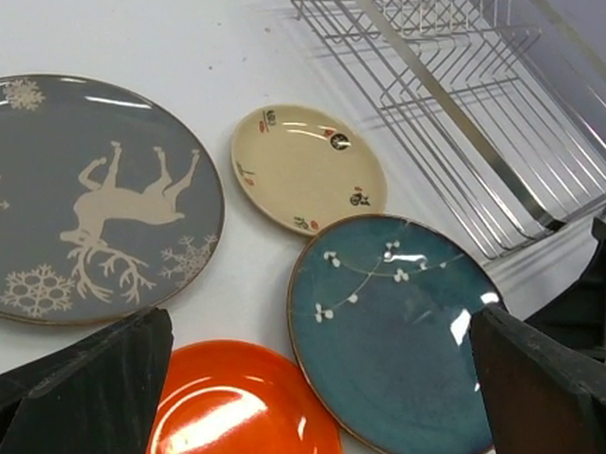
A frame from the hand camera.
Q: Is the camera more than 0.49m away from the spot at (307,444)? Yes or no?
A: No
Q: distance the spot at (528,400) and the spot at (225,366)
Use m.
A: They're about 0.294m apart.
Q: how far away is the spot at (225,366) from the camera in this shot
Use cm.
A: 37.1cm from the camera.
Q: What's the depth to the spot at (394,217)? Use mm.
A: Somewhere near 487mm.
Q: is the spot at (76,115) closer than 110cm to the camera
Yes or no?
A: Yes
